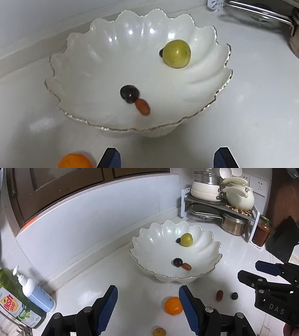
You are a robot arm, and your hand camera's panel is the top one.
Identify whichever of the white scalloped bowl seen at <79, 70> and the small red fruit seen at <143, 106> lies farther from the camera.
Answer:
The white scalloped bowl
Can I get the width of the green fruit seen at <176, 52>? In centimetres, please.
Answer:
5.2 centimetres
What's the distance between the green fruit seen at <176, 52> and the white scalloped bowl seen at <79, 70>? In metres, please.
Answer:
0.169 metres
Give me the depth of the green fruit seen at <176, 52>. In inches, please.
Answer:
14.0 inches
